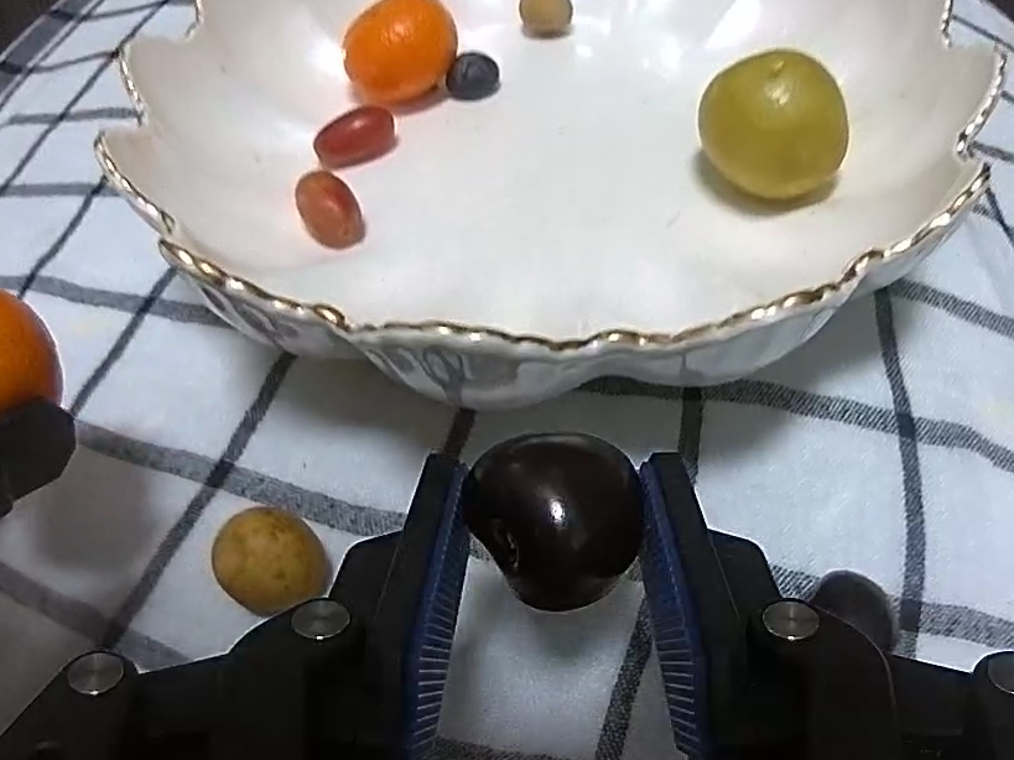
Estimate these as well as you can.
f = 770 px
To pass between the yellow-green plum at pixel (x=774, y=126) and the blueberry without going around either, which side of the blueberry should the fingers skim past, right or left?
Right.
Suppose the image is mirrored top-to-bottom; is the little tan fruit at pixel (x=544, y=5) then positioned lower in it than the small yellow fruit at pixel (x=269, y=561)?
Yes.
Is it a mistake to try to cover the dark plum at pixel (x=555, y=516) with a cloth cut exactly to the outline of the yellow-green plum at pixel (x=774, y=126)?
No.
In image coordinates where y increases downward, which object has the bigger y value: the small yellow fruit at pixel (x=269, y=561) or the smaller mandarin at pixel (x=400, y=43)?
The small yellow fruit.
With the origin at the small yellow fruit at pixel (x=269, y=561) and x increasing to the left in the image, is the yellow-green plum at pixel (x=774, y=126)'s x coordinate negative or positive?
Negative.
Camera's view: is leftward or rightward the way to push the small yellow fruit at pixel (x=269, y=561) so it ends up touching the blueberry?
Rightward.
